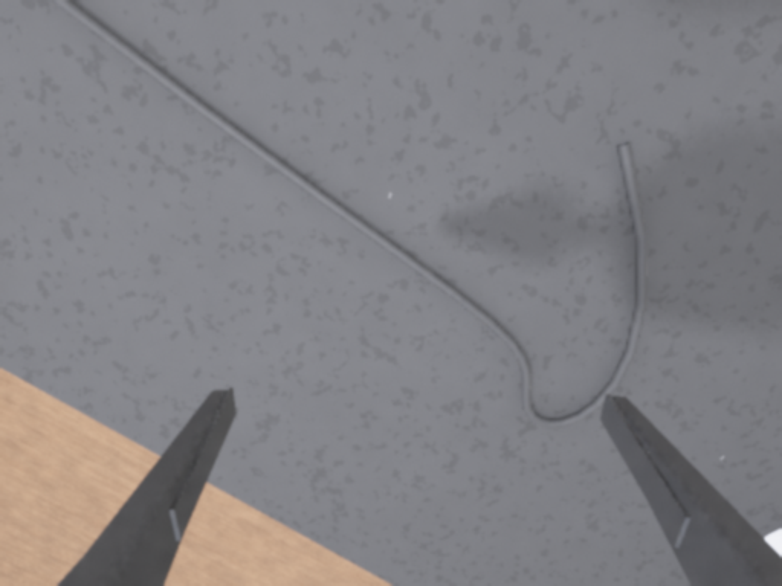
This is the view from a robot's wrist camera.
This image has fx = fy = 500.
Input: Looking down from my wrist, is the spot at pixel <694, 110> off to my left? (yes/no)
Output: no
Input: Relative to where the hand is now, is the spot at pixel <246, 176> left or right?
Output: left
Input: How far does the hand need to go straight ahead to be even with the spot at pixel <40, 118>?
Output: approximately 0.179 m
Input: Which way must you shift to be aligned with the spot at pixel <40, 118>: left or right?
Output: left
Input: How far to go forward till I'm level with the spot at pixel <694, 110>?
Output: approximately 0.166 m
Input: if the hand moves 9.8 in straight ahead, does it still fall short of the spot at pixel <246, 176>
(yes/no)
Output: no
